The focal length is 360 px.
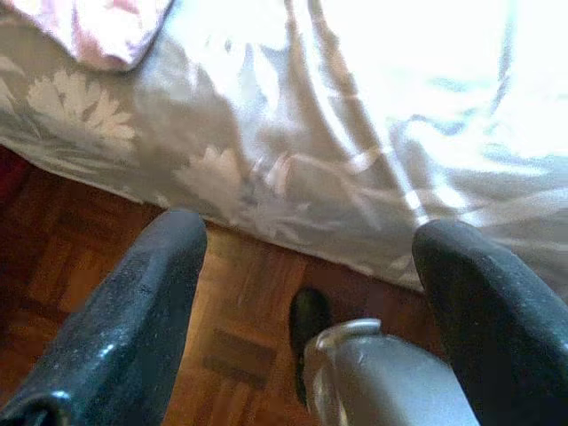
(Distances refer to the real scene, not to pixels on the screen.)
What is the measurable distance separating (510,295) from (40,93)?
0.365 metres

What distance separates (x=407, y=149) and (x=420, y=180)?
24 mm

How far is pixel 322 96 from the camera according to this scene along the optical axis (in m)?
0.257

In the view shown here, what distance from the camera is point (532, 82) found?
249 millimetres

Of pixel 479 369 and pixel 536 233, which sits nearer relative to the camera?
pixel 479 369

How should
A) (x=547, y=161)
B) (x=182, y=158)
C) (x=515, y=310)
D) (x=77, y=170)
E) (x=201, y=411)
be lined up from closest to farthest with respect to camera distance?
(x=515, y=310) → (x=547, y=161) → (x=182, y=158) → (x=77, y=170) → (x=201, y=411)

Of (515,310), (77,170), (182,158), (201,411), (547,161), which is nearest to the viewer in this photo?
(515,310)

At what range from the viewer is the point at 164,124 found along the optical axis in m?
0.286

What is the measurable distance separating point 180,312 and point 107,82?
0.881 feet

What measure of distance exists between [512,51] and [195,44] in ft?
0.766

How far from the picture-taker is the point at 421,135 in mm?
251

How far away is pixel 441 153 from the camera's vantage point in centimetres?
25.1

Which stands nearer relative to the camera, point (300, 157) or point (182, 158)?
point (300, 157)

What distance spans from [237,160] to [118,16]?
13.3 cm

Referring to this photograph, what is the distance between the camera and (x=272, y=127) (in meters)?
0.270

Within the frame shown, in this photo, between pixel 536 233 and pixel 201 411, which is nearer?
pixel 536 233

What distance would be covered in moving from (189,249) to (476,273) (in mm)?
63

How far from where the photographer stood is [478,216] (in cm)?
25.5

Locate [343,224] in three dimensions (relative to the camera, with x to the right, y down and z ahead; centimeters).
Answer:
(5.2, 1.0, 30.9)

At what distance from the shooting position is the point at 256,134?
27.3 cm

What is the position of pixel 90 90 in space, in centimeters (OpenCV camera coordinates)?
(-15.7, -10.1, 28.9)

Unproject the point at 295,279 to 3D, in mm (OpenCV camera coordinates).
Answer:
(23, 125, 670)

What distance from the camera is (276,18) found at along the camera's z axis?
26.8cm
